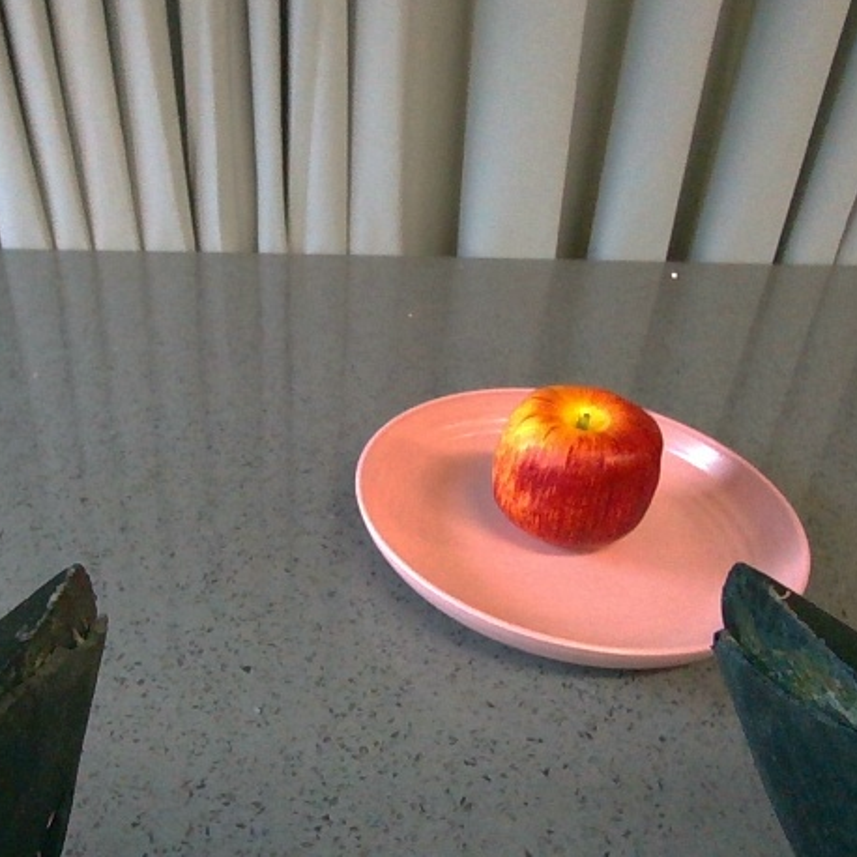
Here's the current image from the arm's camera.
From where the picture was taken, the wide pink plate is about 0.311 m away.
A grasp on the apple requires a jaw opening of about 0.068 m.
The distance of the wide pink plate seen at (635,603) from the apple seen at (577,464) is about 0.066 m.
